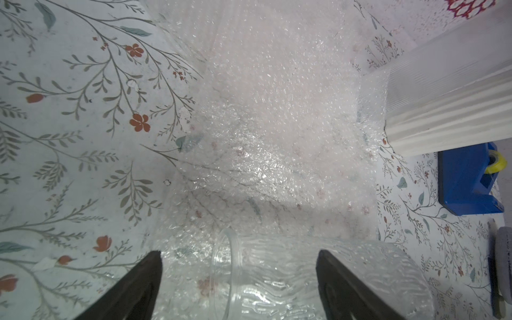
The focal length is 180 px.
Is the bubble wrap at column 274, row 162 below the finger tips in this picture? No
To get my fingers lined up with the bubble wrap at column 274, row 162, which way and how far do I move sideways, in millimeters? Right: 36 millimeters
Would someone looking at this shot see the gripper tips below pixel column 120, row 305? No
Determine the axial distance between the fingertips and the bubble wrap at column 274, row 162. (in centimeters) 13.3 centimeters
